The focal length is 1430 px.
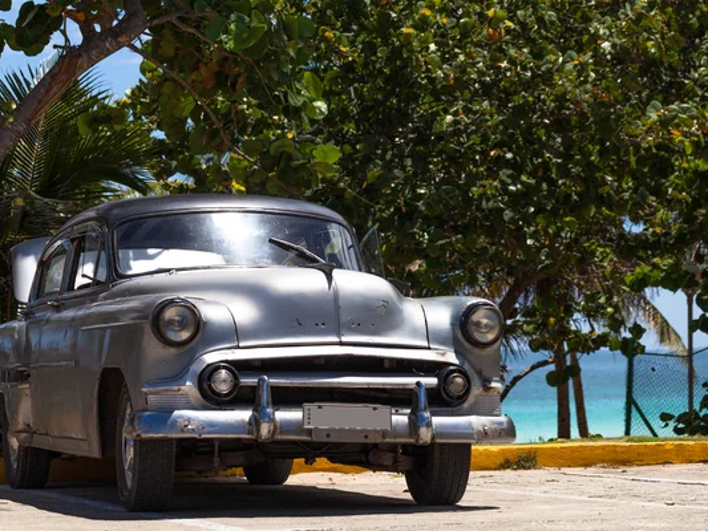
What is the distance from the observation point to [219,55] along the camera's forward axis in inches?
397

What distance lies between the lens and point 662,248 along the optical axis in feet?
52.7

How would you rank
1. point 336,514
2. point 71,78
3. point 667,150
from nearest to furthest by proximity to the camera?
point 336,514 → point 71,78 → point 667,150

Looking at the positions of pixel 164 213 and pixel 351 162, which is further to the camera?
pixel 351 162

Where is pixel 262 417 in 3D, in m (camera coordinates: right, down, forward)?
(-0.44, 0.74, 6.93)

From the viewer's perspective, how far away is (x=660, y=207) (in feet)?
62.1

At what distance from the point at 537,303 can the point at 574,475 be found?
6.74 metres

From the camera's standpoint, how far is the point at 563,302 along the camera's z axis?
59.3 feet

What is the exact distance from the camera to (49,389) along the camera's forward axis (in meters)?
8.59

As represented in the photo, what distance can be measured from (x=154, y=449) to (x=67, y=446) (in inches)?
50.8

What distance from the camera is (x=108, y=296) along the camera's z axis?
316 inches

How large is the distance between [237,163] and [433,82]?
5.46 metres

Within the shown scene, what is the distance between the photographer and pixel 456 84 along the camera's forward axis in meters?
14.7

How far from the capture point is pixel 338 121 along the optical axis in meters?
15.9

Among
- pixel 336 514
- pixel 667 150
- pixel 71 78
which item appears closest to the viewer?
pixel 336 514

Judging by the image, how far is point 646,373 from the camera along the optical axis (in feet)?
65.7

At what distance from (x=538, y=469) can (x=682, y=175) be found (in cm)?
561

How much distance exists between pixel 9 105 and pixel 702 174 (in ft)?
23.4

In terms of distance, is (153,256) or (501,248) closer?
(153,256)

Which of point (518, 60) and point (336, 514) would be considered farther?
point (518, 60)

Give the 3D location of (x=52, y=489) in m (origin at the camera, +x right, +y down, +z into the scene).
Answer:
(-2.08, 1.55, 9.87)

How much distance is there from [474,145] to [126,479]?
872 cm

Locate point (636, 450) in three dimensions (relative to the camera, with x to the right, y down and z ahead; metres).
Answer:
(2.34, 1.53, 11.82)
